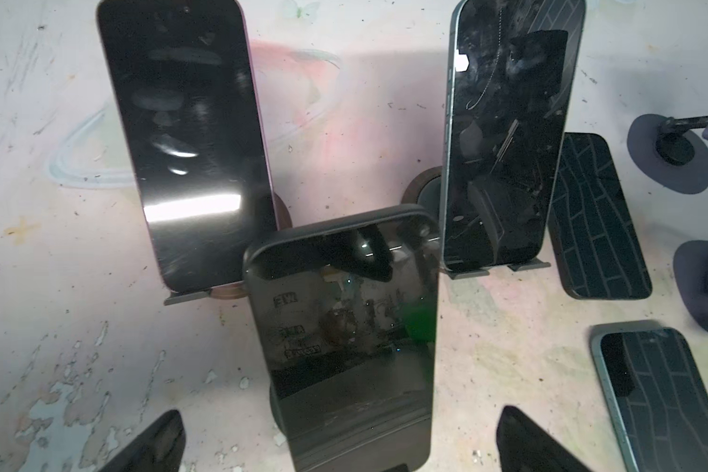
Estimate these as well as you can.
**Suppose the dark phone at pixel (x=676, y=452) stays put and the black phone at pixel (x=339, y=279) is blown toward it. Would the black phone at pixel (x=339, y=279) drift to the right in the photo?**
yes

**Suppose the image were accidentally flipped horizontally. Would the black phone at pixel (x=339, y=279) then show up to the right or left of the dark phone at pixel (x=676, y=452)?**
right

**Moving straight at a fixed speed, which of the dark phone at pixel (x=676, y=452) or the black phone at pixel (x=339, y=279) would take the camera fewer seconds to touch?**
the black phone

